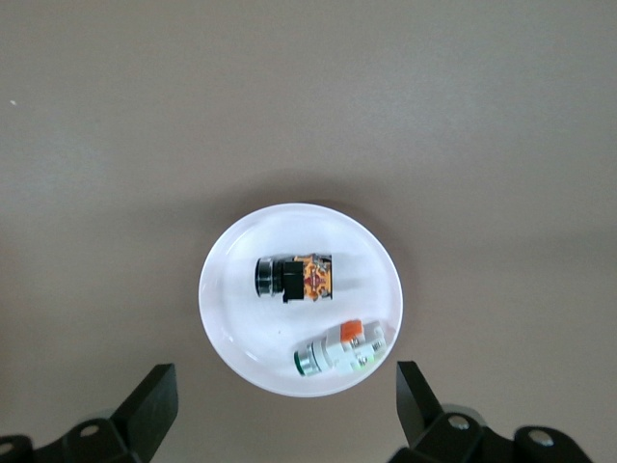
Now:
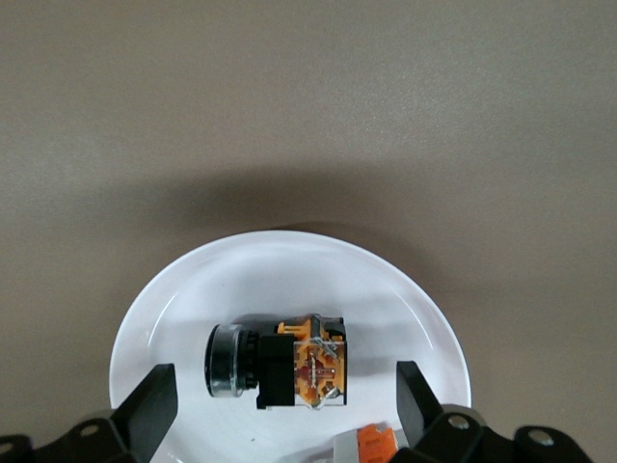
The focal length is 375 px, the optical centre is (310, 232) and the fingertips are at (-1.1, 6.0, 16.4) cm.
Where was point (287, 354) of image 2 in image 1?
[299, 270]
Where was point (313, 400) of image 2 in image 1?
[314, 297]
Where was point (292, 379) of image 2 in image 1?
[302, 284]
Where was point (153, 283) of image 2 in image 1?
[222, 237]
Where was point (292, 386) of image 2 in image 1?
[302, 288]
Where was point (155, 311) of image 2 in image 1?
[224, 253]
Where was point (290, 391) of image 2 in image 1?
[301, 290]
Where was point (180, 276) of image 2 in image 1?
[238, 232]
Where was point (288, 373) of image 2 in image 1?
[299, 280]
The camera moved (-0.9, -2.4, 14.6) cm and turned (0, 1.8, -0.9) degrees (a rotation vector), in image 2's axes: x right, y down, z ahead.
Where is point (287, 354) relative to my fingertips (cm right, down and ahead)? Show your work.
Same point in image 1: (299, 270)
Lens distortion: small
Corrected for the turn = (299, 270) rotated by (0, -1.8, 0.9) degrees = (287, 270)
Shift in y = 270 - 354 = -84 px
Pixels from centre = 270 - 232 = 38 px
Depth = (focal length * move down - pixels from centre * move ahead) / shift = (375 * (-2.4) - 38 * 14.6) / (-84) = (-900 - 554.8) / (-84) = -1454.8 / (-84) = 17.3 cm
Right of the camera = (x - centre x) * depth / focal length = (287 - 310) * 17.3 / 375 = -1.1 cm
Down from the camera = (y - centre y) * depth / focal length = (354 - 232) * 17.3 / 375 = 5.6 cm
Offset = (right, down, depth) - fingertips = (-1.1, 5.6, 17.3) - (-1.1, 6.0, 16.4) = (0.0, -0.4, 0.9) cm
Would closing now pinch that exact spot? maybe
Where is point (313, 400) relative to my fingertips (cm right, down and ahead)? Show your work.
Same point in image 1: (314, 297)
Lens distortion: small
Corrected for the turn = (314, 297) rotated by (0, -1.8, 0.9) degrees = (301, 297)
Shift in y = 297 - 400 = -103 px
Pixels from centre = 297 - 232 = 65 px
Depth = (focal length * move down - pixels from centre * move ahead) / shift = (375 * (-2.4) - 65 * 14.6) / (-103) = (-900 - 949) / (-103) = -1849 / (-103) = 18.0 cm
Right of the camera = (x - centre x) * depth / focal length = (313 - 310) * 18.0 / 375 = 0.1 cm
Down from the camera = (y - centre y) * depth / focal length = (400 - 232) * 18.0 / 375 = 8.1 cm
Offset = (right, down, depth) - fingertips = (0.1, 8.1, 18.0) - (-1.1, 6.0, 16.4) = (1.2, 2.1, 1.6) cm
Would closing now pinch that exact spot? no
